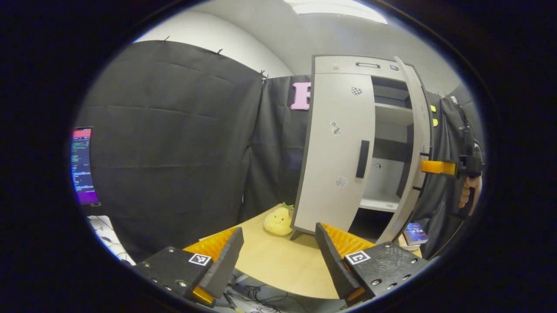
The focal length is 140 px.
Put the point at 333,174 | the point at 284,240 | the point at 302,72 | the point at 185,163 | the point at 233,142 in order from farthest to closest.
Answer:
1. the point at 302,72
2. the point at 233,142
3. the point at 185,163
4. the point at 284,240
5. the point at 333,174

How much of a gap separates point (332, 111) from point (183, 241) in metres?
1.48

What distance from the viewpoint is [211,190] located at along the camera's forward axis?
3.323ft

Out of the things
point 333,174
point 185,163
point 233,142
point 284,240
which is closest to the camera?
point 333,174

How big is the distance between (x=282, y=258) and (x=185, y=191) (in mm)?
829

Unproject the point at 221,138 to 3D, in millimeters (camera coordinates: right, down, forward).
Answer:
(-458, -188, 1058)

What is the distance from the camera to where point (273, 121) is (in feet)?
4.13

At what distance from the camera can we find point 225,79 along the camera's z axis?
3.255 ft

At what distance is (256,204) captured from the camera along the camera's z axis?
4.329 feet

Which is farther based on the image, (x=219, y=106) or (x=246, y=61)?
(x=246, y=61)

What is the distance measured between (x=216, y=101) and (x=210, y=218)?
44.38 inches

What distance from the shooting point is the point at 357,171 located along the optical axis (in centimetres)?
44.4

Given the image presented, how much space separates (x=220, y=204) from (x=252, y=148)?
66.6 centimetres

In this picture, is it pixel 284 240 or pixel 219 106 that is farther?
pixel 219 106

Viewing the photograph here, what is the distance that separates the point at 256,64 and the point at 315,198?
191.8 cm

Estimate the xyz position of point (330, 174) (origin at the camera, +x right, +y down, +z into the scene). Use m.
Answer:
(0.211, 0.070, 0.528)

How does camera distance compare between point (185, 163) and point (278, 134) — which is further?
point (278, 134)

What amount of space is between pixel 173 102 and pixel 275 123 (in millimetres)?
906

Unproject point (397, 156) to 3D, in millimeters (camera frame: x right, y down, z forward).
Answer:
(714, -17, 608)

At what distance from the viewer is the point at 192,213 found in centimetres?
87.4

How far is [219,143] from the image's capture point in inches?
41.23

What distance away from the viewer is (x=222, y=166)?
3.558 ft

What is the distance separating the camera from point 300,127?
44.64 inches
